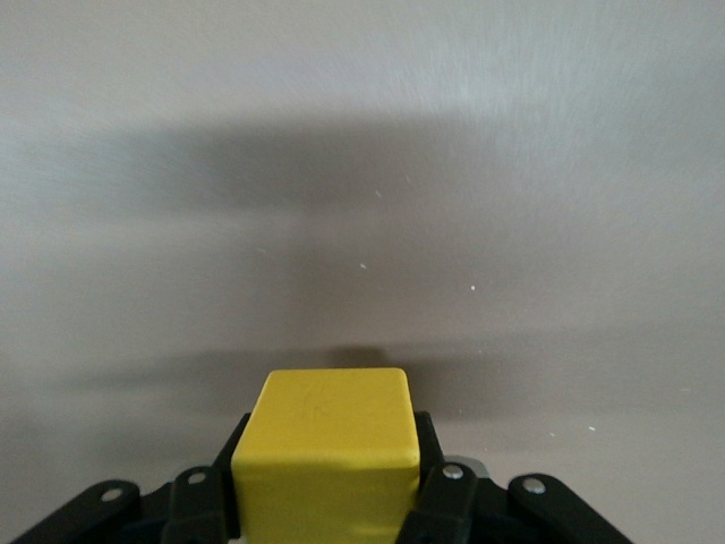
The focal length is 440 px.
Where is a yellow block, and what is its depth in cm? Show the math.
Location: (325, 461)
Opposite edges: (233, 456), (418, 456)
Span in pixels = 418 - 233 = 185 px
True span ≈ 4.6 cm
Distance = focal length * true span / span in pixels = 440 * 4.6 / 185 = 10.9 cm
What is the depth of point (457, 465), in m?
0.117
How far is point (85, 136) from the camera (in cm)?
16.2
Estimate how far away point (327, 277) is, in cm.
17.1
